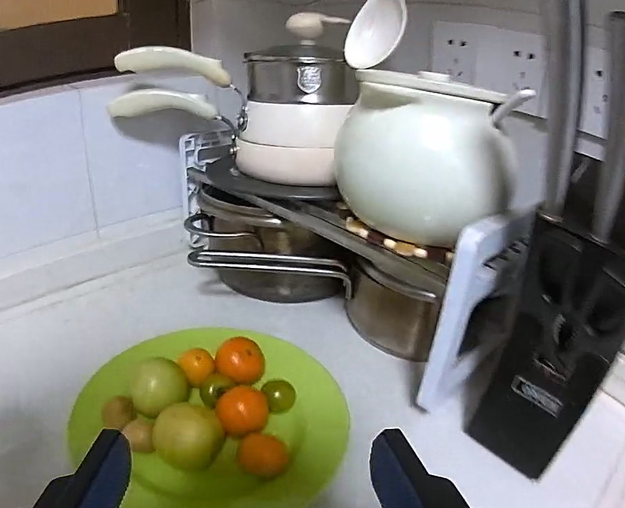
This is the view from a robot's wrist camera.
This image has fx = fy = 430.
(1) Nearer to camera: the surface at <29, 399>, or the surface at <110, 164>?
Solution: The surface at <29, 399>
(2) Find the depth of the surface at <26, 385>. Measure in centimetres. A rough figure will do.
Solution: 33 centimetres
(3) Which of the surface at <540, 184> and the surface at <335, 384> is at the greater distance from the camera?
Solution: The surface at <540, 184>
